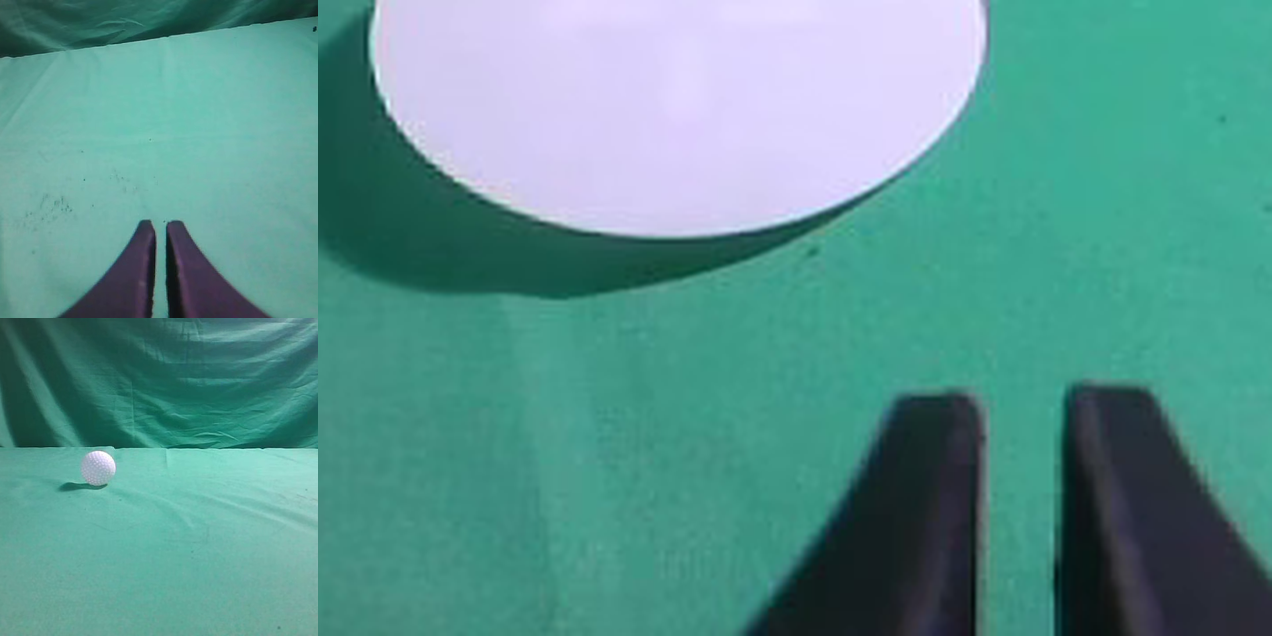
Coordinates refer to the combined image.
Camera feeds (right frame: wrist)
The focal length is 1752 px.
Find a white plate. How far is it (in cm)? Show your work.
Location: (676, 37)
Edges: (369, 37), (987, 37)
Size in pixels = 987 - 369 = 618 px
Actual size ~ 12.0 cm
Distance from the camera = focal length * actual size / size in pixels = 1752 * 12.0 / 618 = 34.0 cm
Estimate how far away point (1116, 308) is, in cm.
29.5
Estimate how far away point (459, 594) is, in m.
0.260
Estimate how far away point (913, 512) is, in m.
0.097
